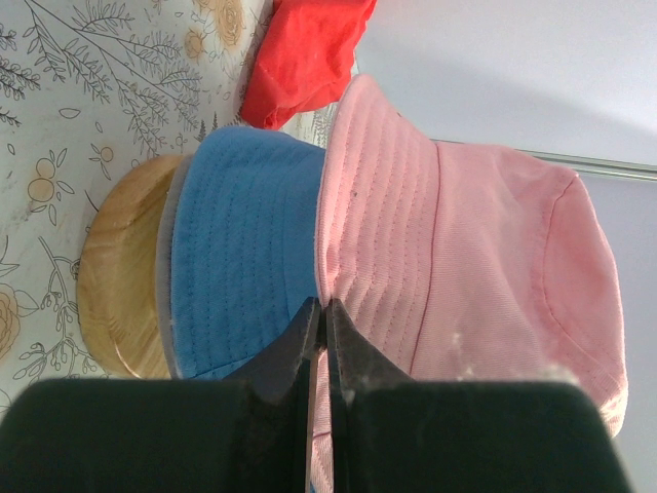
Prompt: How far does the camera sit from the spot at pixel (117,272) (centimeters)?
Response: Approximately 20.5 cm

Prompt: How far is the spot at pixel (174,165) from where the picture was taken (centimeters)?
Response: Approximately 24.0 cm

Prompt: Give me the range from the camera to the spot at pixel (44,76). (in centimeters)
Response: Approximately 17.1 cm

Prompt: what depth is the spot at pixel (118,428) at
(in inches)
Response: Approximately 1.2 in

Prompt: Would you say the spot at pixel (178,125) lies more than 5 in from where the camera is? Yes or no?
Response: Yes

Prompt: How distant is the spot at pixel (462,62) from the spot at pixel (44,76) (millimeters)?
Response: Approximately 674 mm

